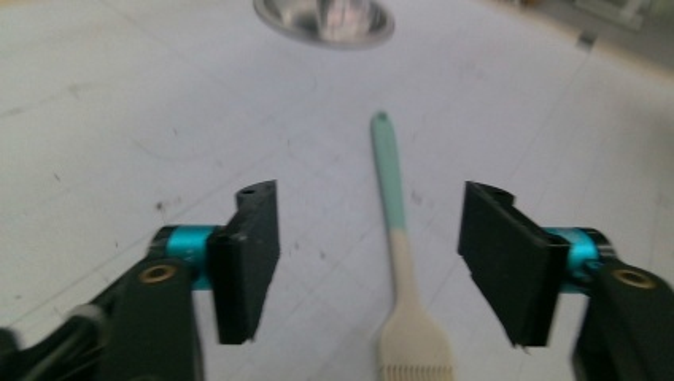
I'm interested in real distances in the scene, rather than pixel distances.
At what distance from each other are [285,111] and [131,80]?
0.11 m

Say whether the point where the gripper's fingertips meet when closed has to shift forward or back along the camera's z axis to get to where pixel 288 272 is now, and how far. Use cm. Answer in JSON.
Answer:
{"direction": "forward", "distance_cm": 5.7}

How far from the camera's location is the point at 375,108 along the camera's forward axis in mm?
269

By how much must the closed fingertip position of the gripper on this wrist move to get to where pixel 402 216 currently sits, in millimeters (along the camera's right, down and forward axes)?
(29, 8, 91)

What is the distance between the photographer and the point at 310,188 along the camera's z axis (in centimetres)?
20.7

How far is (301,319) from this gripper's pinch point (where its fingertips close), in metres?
0.07

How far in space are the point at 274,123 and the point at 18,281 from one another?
0.514 ft

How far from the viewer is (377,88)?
0.29m

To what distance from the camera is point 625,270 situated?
0.212ft

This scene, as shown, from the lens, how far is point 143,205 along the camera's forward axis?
7.14 inches

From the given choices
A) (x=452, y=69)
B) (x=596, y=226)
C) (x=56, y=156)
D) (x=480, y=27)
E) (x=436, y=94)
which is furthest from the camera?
(x=480, y=27)

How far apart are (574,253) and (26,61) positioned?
0.33 meters

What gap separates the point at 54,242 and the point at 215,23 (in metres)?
0.23

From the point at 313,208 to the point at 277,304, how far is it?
0.06 meters

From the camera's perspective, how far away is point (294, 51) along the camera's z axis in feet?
0.99

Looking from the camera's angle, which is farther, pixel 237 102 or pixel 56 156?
pixel 237 102

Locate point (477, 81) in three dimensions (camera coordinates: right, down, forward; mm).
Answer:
(132, -102, 323)

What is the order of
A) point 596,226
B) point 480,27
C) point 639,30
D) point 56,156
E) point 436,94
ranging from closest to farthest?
point 56,156 < point 596,226 < point 436,94 < point 480,27 < point 639,30

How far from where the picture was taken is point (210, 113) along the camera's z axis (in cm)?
23.4

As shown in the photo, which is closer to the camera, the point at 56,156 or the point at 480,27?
the point at 56,156

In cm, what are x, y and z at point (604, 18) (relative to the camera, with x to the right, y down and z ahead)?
(195.8, -126.3, 250.6)

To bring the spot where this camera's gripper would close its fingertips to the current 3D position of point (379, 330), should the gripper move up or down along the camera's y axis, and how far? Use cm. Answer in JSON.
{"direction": "down", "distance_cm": 5.8}

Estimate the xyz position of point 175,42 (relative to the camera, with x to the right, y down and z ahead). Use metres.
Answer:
(-0.133, -0.122, 0.282)

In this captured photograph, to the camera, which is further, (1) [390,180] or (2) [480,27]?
(2) [480,27]

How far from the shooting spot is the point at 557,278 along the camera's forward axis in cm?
6.9

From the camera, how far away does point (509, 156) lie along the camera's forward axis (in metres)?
0.26
